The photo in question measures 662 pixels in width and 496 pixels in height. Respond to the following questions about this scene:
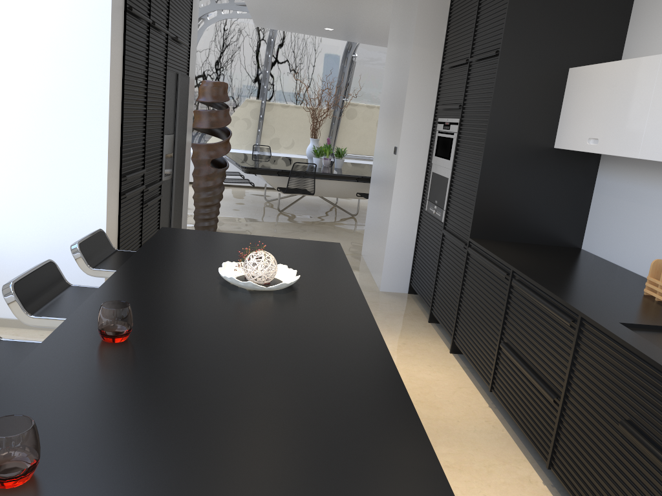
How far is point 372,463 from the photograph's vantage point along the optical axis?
1200 mm

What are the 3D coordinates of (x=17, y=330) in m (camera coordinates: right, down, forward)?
(-2.02, 0.53, 3.70)

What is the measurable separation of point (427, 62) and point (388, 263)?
6.05ft

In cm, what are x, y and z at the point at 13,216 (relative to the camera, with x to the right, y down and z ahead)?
(-199, -20, 358)

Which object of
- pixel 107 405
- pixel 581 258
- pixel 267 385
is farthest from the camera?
pixel 581 258

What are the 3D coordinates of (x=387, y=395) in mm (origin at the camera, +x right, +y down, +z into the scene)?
(149, 389, 1509)

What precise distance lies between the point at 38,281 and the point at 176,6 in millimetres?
3588

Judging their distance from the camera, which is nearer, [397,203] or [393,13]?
[397,203]

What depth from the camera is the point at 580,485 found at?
2386 mm

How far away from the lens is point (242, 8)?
901 cm

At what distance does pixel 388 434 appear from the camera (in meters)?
1.32

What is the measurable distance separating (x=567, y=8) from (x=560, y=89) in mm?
495

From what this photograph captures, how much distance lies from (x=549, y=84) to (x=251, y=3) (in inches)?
198

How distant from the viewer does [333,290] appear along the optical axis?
7.79 ft

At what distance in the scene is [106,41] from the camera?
133 inches

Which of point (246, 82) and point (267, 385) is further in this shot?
point (246, 82)

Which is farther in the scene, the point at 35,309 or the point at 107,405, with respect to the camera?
the point at 35,309

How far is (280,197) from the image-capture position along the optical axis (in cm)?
999

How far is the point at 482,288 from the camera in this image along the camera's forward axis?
143 inches

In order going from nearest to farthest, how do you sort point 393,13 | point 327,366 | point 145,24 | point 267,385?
point 267,385
point 327,366
point 145,24
point 393,13

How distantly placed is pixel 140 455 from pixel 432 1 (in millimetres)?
4705

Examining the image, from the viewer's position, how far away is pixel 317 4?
7.09 metres

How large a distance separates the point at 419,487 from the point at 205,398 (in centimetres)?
55
